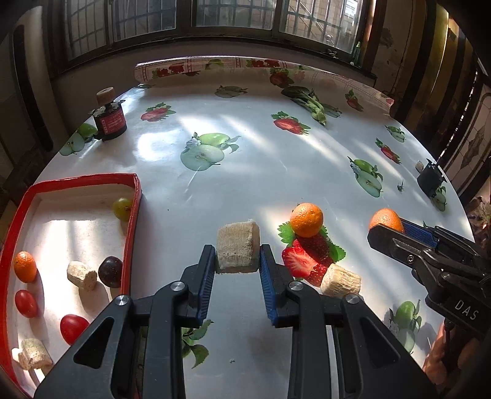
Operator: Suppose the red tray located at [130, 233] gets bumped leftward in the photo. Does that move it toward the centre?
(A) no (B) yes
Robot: (A)
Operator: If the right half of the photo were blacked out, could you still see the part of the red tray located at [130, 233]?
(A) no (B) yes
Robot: (B)
